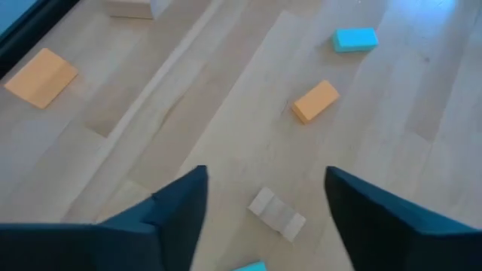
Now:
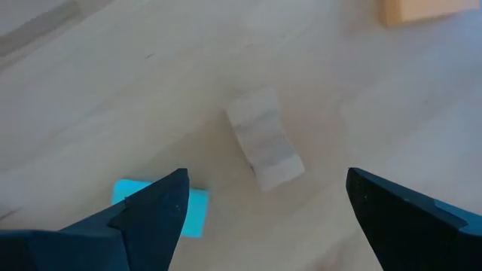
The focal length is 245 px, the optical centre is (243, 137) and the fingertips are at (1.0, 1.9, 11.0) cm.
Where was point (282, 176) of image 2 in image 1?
[296, 228]
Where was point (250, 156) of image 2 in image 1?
[274, 226]
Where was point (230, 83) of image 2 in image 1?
[244, 193]
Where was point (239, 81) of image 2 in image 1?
[248, 190]
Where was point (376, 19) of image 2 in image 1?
[298, 122]
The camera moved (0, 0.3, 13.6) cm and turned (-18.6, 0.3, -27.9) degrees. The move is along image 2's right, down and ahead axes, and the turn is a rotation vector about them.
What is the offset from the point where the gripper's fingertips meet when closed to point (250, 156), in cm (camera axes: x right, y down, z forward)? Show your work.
Match in image 1: (274, 226)
Lens distortion: small
With the camera's turn undone = (274, 226) rotated by (18.6, -0.3, 27.9) degrees = (247, 149)
Parallax in y = 149 - 156 = -7 px, too small to triangulate
Estimated depth ~ 17.7 cm
Right of the camera = (x - centre x) * depth / focal length = (250 - 243) * 17.7 / 245 = 0.5 cm
Down from the camera = (y - centre y) * depth / focal length = (156 - 137) * 17.7 / 245 = 1.4 cm
From the fingertips = (right, down, depth) - fingertips = (0.5, 1.4, 17.7) - (1.0, 1.9, 11.0) = (-0.5, -0.5, 6.7) cm
Would closing now pinch that exact spot? no
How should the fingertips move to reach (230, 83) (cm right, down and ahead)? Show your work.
Match in image 1: (244, 193)
Lens distortion: small
With the camera's turn undone = (244, 193) rotated by (18.6, -0.3, 27.9) degrees = (236, 109)
Parallax in y = 109 - 83 = 26 px
Pixels from centre = 109 - 137 = -28 px
Depth = (focal length * move down - pixels from centre * move ahead) / parallax = (245 * 0.3 - (-28) * 13.6) / 26 = (73.5 - (-380.8)) / 26 = 454.3 / 26 = 17.5 cm
Right of the camera = (x - centre x) * depth / focal length = (230 - 243) * 17.5 / 245 = -0.9 cm
Down from the camera = (y - centre y) * depth / focal length = (83 - 137) * 17.5 / 245 = -3.9 cm
From the fingertips = (right, down, depth) - fingertips = (-0.9, -3.9, 17.5) - (1.0, 1.9, 11.0) = (-1.9, -5.8, 6.5) cm
Would closing now pinch that exact spot? no
